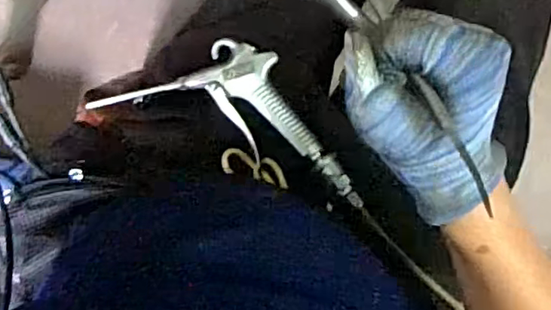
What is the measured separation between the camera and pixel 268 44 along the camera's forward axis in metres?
0.489

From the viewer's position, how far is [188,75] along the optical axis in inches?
19.68

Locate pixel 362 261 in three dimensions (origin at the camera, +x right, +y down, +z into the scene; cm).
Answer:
(6.7, 8.2, 47.6)

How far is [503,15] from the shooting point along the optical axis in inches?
18.99

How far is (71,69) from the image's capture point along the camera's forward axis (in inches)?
38.05

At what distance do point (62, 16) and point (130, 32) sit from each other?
0.111 metres

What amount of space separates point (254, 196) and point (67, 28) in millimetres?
595

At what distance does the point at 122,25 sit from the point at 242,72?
51.9 centimetres

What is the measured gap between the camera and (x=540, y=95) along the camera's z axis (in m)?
1.021

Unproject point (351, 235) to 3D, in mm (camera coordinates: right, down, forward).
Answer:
(59, 63, 484)

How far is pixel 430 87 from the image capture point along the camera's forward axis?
273 mm

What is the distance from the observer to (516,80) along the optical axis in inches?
19.47

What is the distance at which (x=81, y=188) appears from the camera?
1.611ft

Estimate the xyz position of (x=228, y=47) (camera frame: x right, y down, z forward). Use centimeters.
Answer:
(-4.2, -9.4, 49.5)

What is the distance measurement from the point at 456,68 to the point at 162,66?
327 mm

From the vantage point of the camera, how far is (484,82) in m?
0.267
